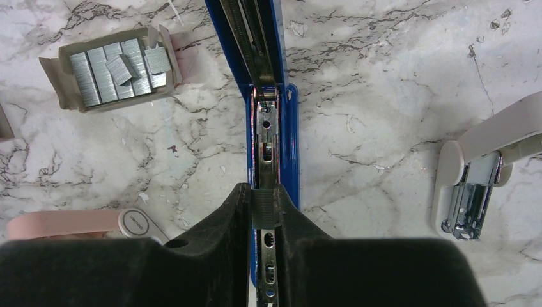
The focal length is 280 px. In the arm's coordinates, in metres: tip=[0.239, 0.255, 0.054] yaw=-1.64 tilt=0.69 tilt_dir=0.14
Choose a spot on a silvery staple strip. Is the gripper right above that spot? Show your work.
Silvery staple strip: at (264, 210)
Where the gripper would land: (265, 185)
Gap right in the picture ≈ 0.000 m
Gap up in the picture ≈ -0.012 m
Picture right, in the arm's axes = (cos(yaw), sin(yaw)) = (cos(-1.64), sin(-1.64)) = (-0.069, -0.998)
Picture up, in the arm's axes = (-sin(yaw), cos(yaw)) = (0.998, -0.069)
Move = gap right · picture right + gap up · picture up = 0.000 · (-0.069, -0.998) + (-0.012) · (0.998, -0.069) = (-0.012, 0.001) m
Target = tip + move = (0.239, 0.255) + (-0.012, 0.001) = (0.227, 0.256) m
Length of the move = √((-0.012)² + 0.001²) = 0.012 m
Lined up (within 0.02 m)? 0.012 < 0.02, so yes
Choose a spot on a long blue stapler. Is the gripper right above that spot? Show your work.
Long blue stapler: at (289, 147)
Where the gripper would land: (265, 185)
Gap right in the picture ≈ 0.011 m
Gap up in the picture ≈ 0.019 m
Picture right, in the arm's axes = (cos(yaw), sin(yaw)) = (cos(-1.64), sin(-1.64)) = (-0.069, -0.998)
Picture up, in the arm's axes = (-sin(yaw), cos(yaw)) = (0.998, -0.069)
Move = gap right · picture right + gap up · picture up = 0.011 · (-0.069, -0.998) + 0.019 · (0.998, -0.069) = (0.018, -0.012) m
Target = tip + move = (0.239, 0.255) + (0.018, -0.012) = (0.257, 0.243) m
Length of the move = √(0.018² + (-0.012)²) = 0.022 m
Lined up (within 0.02 m)? 0.022 ≥ 0.02, so no
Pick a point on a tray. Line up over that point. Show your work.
Tray: at (52, 80)
Where the gripper would land: (265, 185)
Gap right in the picture ≈ -0.136 m
Gap up in the picture ≈ 0.062 m
Picture right, in the arm's axes = (cos(yaw), sin(yaw)) = (cos(-1.64), sin(-1.64)) = (-0.069, -0.998)
Picture up, in the arm's axes = (-sin(yaw), cos(yaw)) = (0.998, -0.069)
Move = gap right · picture right + gap up · picture up = -0.136 · (-0.069, -0.998) + 0.062 · (0.998, -0.069) = (0.071, 0.131) m
Target = tip + move = (0.239, 0.255) + (0.071, 0.131) = (0.310, 0.386) m
Length of the move = √(0.071² + 0.131²) = 0.149 m
Lined up already (within 0.02 m)? 0.149 ≥ 0.02, so no
